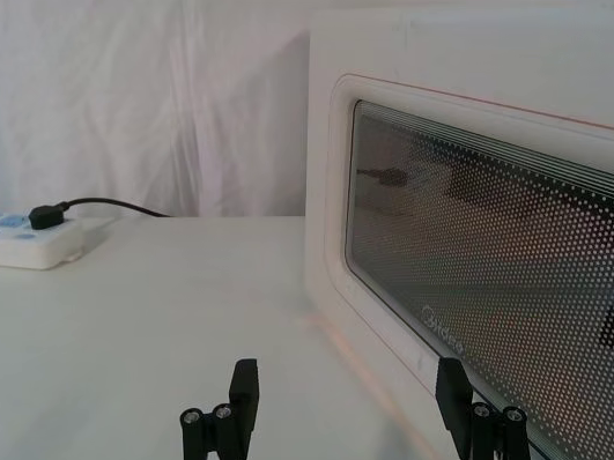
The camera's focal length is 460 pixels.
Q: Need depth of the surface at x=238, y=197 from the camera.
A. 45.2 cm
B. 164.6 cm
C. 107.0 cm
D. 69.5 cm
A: D.
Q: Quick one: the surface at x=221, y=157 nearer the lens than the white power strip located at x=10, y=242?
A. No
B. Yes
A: A.
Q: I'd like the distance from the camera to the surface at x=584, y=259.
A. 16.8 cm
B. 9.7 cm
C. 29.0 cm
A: A.
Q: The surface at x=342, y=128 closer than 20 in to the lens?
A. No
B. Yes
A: B.
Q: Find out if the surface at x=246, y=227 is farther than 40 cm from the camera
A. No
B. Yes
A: B.
